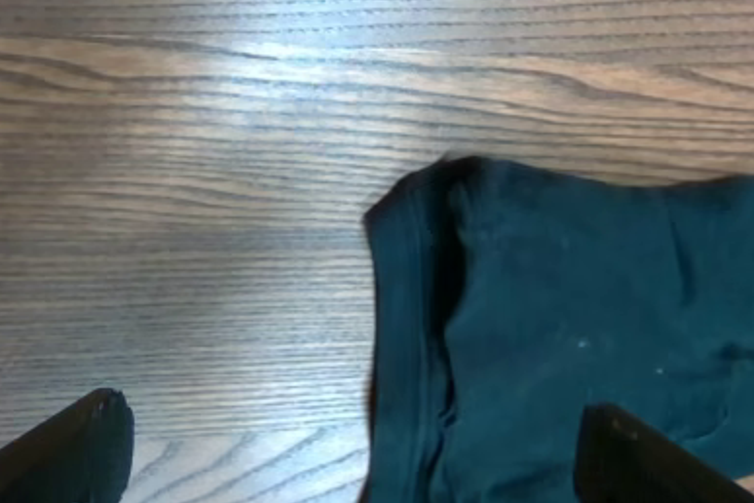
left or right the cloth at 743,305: right
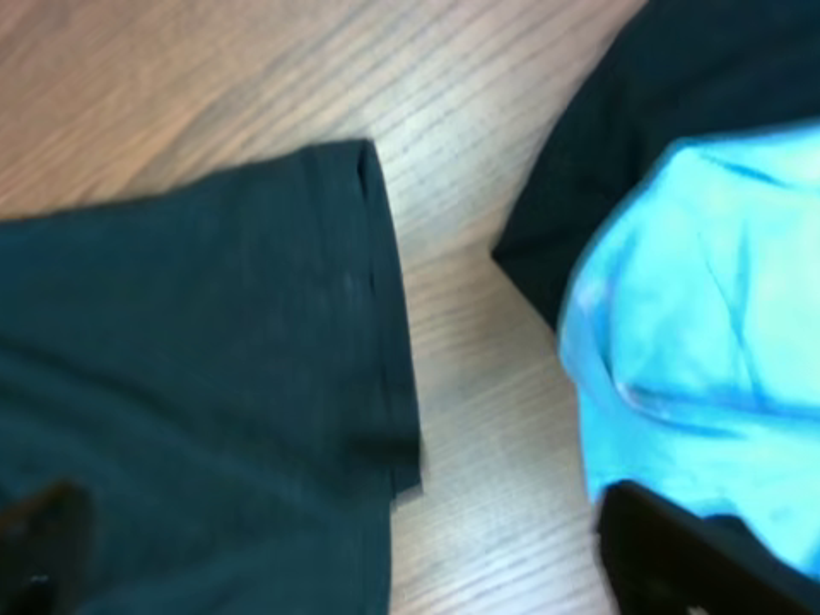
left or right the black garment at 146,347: left
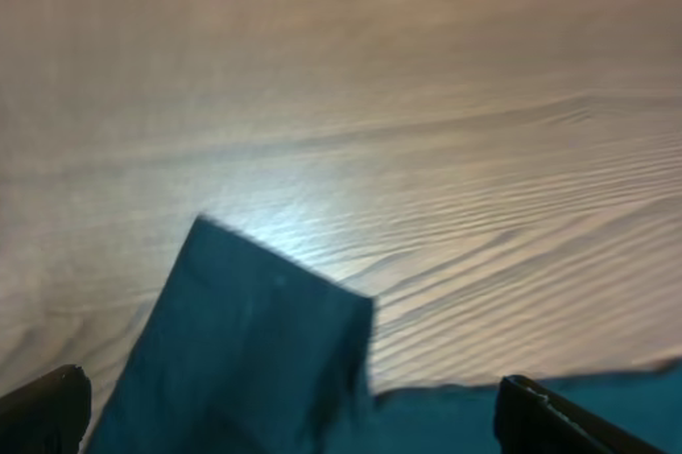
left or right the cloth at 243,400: left
